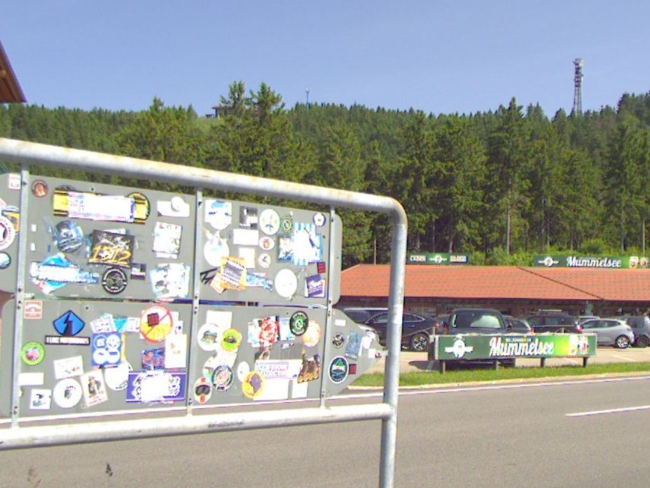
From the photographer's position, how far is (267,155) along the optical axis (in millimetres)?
68941

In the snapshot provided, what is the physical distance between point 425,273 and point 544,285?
10.2 metres

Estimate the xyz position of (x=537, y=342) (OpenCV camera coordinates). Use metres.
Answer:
(5.10, 2.29, 18.47)

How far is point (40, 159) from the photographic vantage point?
88.3 inches

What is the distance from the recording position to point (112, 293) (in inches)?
94.2

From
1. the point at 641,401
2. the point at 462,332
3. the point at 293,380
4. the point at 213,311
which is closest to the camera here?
the point at 213,311

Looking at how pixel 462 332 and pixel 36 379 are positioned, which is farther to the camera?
pixel 462 332

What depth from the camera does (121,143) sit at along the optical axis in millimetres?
65332

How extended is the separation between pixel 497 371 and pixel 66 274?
1474 cm

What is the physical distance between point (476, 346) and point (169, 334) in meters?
15.2

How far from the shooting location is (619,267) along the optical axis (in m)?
70.5

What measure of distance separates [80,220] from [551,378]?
1523cm

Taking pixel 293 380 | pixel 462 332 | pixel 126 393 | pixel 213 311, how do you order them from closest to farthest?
pixel 126 393
pixel 213 311
pixel 293 380
pixel 462 332

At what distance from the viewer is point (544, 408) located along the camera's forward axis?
36.2 feet

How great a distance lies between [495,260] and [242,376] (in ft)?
230

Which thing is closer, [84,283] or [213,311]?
[84,283]

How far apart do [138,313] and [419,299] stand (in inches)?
2617

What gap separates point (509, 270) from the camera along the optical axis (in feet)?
226

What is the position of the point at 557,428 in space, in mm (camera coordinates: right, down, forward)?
(2783, 2138, 9140)

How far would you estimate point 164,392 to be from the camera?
248cm

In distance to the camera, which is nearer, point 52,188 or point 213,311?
point 52,188

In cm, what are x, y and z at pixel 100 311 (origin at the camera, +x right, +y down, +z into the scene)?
(-70, 20, 237)

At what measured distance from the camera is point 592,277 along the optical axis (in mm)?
68229
